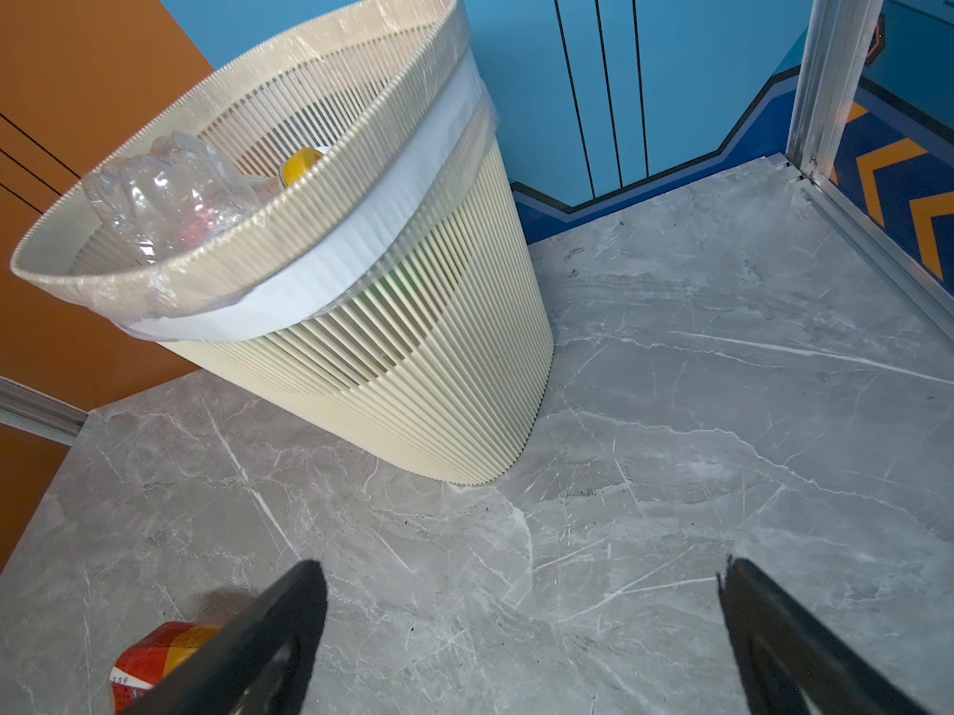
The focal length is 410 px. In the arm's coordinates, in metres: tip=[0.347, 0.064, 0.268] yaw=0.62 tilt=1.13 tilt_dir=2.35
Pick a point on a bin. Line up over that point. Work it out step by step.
Bin: at (361, 304)
Going straight down, the gripper lands at: (634, 638)
Gap right in the picture ≈ -0.083 m
Gap up in the picture ≈ 0.117 m
Picture right, in the arm's axes = (cos(yaw), sin(yaw)) = (cos(0.62), sin(0.62)) = (0.814, 0.581)
Picture up, in the arm's axes = (-sin(yaw), cos(yaw)) = (-0.581, 0.814)
Move = gap right · picture right + gap up · picture up = -0.083 · (0.814, 0.581) + 0.117 · (-0.581, 0.814) = (-0.136, 0.047) m
Target = tip + move = (0.347, 0.064) + (-0.136, 0.047) = (0.211, 0.111) m
Distance to move = √((-0.136)² + 0.047²) = 0.144 m
Lined up before the move (within 0.02 m)? 0.144 ≥ 0.02, so no
